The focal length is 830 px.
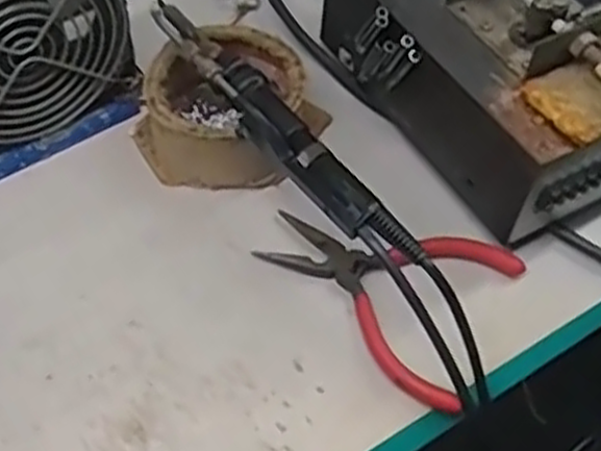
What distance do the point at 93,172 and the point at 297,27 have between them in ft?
0.537

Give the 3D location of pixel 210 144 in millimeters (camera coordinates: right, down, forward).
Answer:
(-45, -41, 417)

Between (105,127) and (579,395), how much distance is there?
37.9cm

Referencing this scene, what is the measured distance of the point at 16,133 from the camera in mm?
437

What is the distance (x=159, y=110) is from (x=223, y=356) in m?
0.128

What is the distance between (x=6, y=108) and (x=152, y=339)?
0.145 m

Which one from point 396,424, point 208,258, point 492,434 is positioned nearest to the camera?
point 396,424

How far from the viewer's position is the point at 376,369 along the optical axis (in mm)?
386

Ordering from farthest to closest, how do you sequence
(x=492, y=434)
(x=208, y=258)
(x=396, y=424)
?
(x=492, y=434), (x=208, y=258), (x=396, y=424)

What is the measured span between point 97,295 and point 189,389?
6.6 centimetres

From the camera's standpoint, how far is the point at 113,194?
434 mm

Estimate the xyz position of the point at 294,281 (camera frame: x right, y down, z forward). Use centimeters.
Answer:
(-0.3, 2.8, 41.2)

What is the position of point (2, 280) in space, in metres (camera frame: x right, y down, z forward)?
(-0.149, 0.028, 0.406)

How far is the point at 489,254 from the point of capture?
0.414m

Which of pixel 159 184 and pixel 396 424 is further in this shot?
pixel 159 184

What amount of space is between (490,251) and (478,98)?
7.6cm

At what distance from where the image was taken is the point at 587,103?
38.7cm

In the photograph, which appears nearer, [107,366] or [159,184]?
[107,366]

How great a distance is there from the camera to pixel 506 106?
39.1cm

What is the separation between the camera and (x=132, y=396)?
0.373 m

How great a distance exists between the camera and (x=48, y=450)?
0.357 metres

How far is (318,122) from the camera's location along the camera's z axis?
471mm

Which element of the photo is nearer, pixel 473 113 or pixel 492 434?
pixel 473 113
